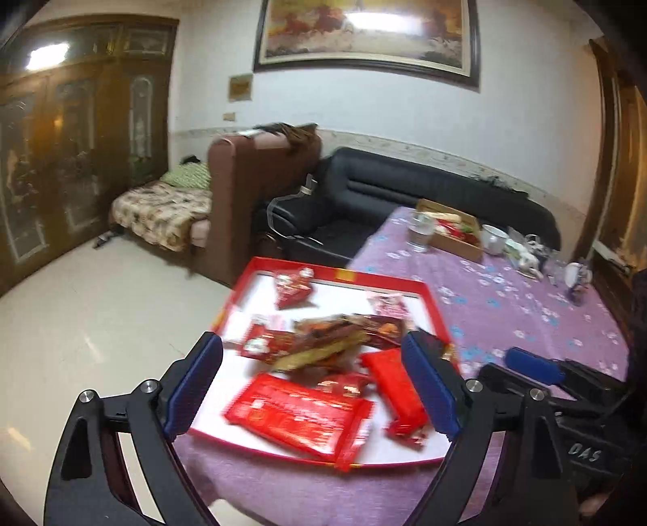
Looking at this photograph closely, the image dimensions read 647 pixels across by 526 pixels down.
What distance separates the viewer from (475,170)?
55.17 inches

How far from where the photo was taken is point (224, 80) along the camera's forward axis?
1.89m

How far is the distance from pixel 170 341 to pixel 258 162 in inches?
40.64

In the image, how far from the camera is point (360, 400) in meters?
0.17

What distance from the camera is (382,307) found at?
11.55 inches

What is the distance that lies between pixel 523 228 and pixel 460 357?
1.56 meters

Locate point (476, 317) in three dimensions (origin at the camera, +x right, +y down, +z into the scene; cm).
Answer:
(26.7, 8.4, 33.2)

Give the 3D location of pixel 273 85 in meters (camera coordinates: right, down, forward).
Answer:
(-0.327, -1.571, 1.747)

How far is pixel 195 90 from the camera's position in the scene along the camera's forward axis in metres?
2.06

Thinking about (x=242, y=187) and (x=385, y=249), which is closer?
(x=385, y=249)

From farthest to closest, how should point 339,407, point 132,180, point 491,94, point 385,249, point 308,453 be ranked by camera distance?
point 132,180 → point 491,94 → point 385,249 → point 339,407 → point 308,453

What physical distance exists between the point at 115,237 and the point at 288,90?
2136mm

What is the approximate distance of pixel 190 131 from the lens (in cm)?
233.4

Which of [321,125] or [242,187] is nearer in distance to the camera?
[242,187]

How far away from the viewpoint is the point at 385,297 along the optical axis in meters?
0.31

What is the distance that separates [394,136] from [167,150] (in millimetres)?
2600

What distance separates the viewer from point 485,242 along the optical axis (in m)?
0.56

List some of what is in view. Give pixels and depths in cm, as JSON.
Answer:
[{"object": "red-rimmed tray", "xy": [388, 282], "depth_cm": 34.0}, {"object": "large red packet", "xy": [295, 417], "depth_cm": 15.4}]
